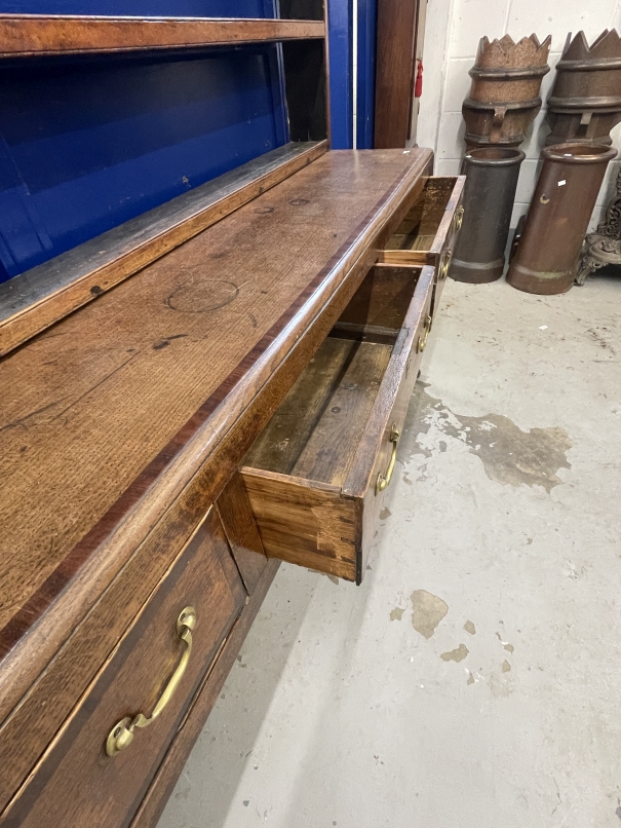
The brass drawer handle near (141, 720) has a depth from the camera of 32 cm.
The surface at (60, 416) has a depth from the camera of 35 cm.
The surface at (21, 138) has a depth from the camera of 46 cm.
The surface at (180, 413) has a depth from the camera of 34 cm.
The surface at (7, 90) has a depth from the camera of 45 cm.
